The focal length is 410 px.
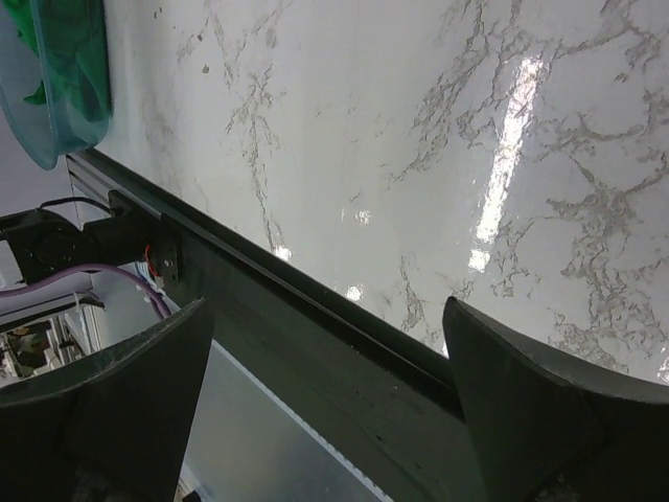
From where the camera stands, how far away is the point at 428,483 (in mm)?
294

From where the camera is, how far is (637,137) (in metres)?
0.160

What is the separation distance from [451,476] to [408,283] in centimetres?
13.8

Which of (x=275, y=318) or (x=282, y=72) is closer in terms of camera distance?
(x=282, y=72)

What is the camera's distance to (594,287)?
18.5cm

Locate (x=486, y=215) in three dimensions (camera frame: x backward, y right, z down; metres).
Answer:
(-0.212, 0.080, -0.019)

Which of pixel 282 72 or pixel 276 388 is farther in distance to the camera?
pixel 276 388

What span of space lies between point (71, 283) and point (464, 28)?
2.833 feet

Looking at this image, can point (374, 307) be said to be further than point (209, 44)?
No

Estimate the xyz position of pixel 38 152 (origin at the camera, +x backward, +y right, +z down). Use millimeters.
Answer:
(-528, -385, -130)

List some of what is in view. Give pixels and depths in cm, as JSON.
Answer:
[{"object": "black rail", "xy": [345, 356], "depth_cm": 32.3}]

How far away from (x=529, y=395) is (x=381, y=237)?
0.186 meters

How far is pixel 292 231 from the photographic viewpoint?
33.0 centimetres

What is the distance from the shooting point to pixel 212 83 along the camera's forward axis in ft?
1.149

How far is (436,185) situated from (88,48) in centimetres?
45.1

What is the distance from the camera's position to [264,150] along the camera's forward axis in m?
0.325

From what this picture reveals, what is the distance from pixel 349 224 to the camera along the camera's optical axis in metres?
0.282

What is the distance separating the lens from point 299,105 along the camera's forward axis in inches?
11.21
